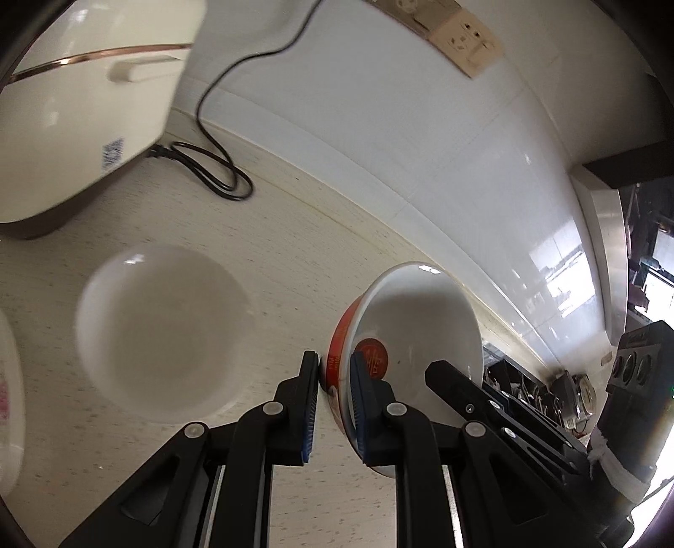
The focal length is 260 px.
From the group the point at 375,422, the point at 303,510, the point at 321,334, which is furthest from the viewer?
the point at 321,334

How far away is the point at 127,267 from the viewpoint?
0.171 metres

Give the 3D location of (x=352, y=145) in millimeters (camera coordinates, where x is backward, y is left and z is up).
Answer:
(-327, -28, 202)

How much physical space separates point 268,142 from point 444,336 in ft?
1.111

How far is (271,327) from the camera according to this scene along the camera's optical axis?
0.757 ft

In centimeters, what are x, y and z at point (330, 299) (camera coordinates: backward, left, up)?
(-29.7, 0.2, -1.2)

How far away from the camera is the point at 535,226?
0.384 m

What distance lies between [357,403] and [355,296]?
0.807ft

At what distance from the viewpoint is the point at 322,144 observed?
32.8 cm

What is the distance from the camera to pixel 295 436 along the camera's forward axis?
6.8cm

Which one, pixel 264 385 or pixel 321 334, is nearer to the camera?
pixel 264 385

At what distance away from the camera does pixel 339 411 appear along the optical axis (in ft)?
0.294

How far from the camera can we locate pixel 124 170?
0.196m

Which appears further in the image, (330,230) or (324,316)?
(330,230)

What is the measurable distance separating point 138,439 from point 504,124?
541mm

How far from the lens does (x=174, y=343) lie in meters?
0.169

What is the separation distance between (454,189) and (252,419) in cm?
41.4
